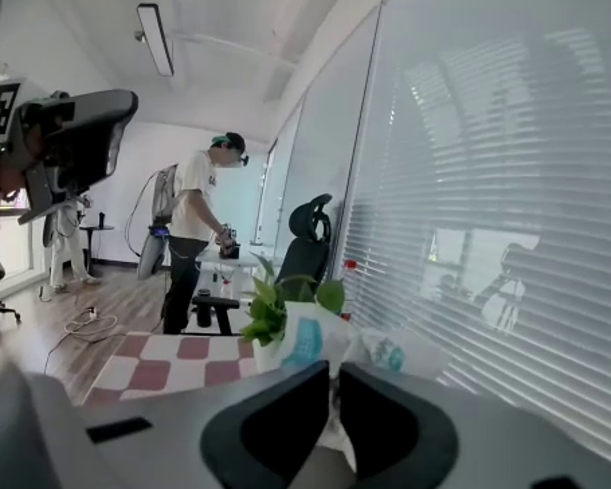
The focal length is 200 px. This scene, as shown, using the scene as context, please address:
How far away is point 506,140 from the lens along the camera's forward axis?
0.26 meters

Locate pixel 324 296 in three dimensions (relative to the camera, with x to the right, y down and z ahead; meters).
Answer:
(0.032, 0.091, 0.347)

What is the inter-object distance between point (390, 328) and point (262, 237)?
241.9 cm

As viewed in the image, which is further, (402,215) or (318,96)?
(318,96)

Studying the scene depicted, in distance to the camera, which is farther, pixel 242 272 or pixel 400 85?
pixel 242 272

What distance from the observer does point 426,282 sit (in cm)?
41.6

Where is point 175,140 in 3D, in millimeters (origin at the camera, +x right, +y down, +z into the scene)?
(-2290, -1813, 3158)

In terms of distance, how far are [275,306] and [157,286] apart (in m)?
3.03

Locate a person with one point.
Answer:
[198,246]

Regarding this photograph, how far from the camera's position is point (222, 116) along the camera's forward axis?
331.7cm

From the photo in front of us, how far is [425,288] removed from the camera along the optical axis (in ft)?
1.37

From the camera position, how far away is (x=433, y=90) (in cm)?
43.2

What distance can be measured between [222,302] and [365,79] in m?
1.28

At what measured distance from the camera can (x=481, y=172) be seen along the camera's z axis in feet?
1.02

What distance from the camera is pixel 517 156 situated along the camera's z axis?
0.781 ft

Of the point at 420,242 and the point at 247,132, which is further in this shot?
the point at 247,132

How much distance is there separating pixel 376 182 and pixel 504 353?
1.945ft

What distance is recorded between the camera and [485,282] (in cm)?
28.3
